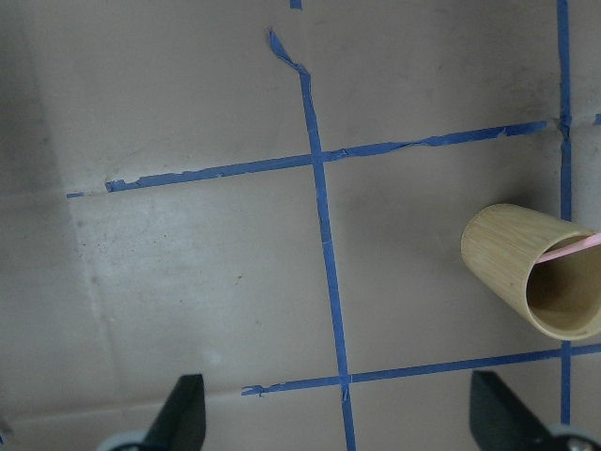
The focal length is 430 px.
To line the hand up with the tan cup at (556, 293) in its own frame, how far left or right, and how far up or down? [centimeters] 20.8 to the right, 2.1 down
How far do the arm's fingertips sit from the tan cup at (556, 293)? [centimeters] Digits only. 30.0
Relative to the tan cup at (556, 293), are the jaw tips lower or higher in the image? lower
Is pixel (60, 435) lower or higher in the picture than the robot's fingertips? lower
